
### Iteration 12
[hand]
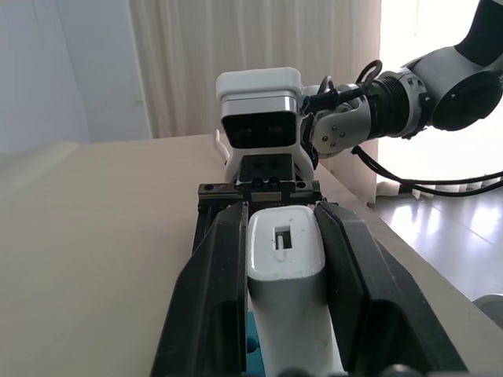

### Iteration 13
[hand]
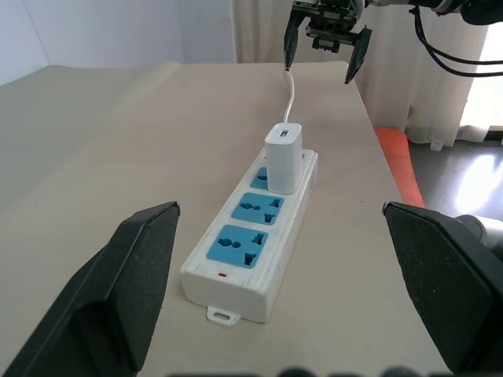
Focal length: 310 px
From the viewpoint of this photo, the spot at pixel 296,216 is 0.242 meters away.
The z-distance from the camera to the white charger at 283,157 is 0.232 meters.
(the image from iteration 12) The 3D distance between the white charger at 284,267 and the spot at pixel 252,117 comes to 0.102 meters.
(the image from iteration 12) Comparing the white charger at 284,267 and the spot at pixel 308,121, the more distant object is the spot at pixel 308,121.
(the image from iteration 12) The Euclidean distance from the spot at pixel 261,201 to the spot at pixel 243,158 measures 0.033 meters.
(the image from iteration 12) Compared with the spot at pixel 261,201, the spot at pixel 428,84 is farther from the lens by 0.093 meters.
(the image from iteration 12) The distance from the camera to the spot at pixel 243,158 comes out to 0.205 meters.
